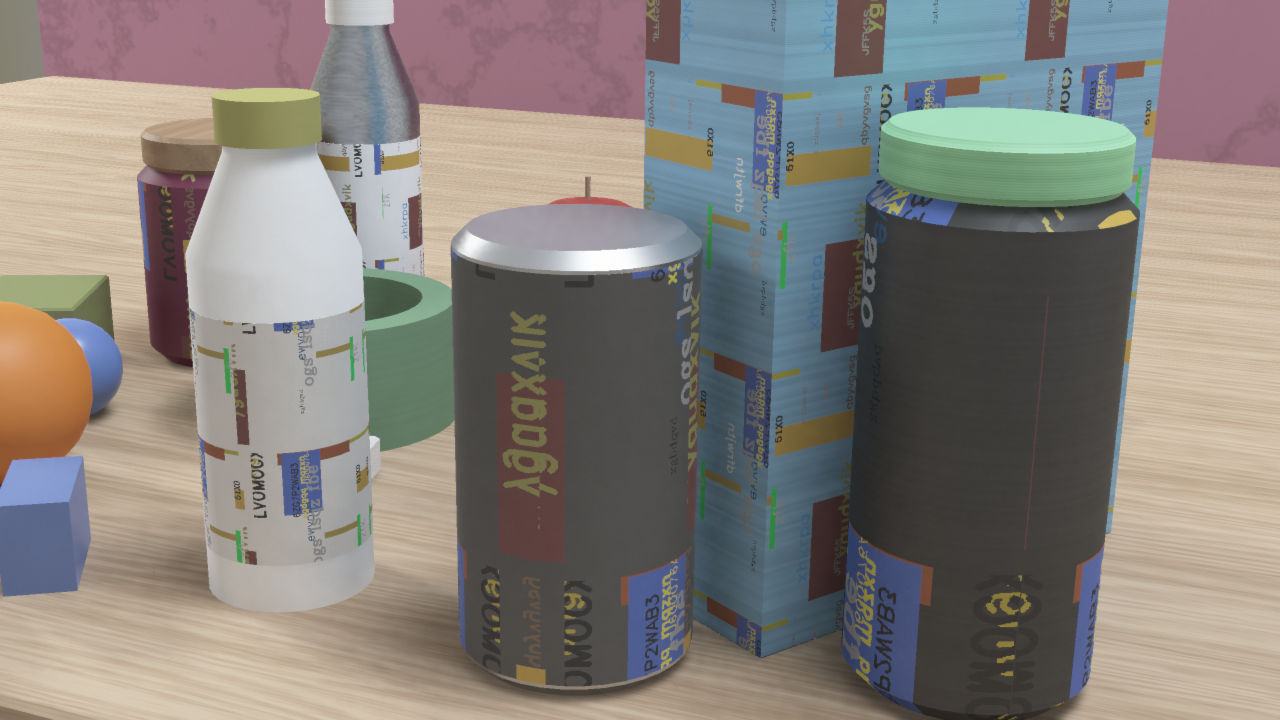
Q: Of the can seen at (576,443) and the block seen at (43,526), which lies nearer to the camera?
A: The can
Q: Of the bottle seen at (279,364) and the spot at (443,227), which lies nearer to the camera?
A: The bottle seen at (279,364)
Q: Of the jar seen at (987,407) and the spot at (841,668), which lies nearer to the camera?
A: The jar seen at (987,407)
